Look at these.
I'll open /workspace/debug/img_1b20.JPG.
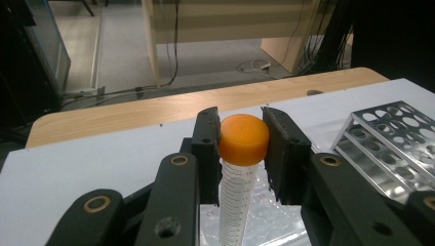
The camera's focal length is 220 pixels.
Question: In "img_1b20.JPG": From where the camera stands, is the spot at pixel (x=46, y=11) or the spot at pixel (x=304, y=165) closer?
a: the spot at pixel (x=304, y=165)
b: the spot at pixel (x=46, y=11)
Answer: a

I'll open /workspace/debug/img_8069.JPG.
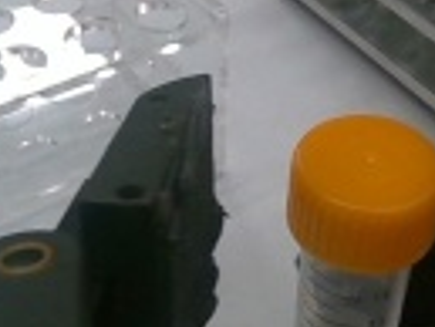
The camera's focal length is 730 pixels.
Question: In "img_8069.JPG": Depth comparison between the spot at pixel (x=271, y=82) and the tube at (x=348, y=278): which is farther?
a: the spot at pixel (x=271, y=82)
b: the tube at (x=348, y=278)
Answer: a

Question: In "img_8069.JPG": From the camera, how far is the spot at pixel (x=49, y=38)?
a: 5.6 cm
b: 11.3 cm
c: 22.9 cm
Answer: c

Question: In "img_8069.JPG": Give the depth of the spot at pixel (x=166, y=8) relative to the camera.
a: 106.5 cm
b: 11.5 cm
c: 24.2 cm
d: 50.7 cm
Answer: c

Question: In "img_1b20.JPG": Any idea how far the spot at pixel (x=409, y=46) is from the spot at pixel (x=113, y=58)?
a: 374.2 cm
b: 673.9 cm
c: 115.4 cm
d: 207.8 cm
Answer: d

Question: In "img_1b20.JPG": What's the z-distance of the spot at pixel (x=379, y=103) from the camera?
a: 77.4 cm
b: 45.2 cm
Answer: b

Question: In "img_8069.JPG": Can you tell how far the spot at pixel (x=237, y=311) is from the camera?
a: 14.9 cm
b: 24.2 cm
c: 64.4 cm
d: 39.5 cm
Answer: b

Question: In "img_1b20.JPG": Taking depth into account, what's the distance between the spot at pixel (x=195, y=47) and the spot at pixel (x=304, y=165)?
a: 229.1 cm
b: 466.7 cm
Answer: a

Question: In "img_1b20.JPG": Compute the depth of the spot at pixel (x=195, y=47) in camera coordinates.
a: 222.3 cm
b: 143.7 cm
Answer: a

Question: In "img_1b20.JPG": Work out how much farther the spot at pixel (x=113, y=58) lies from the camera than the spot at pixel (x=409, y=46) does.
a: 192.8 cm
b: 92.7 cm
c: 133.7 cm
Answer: b

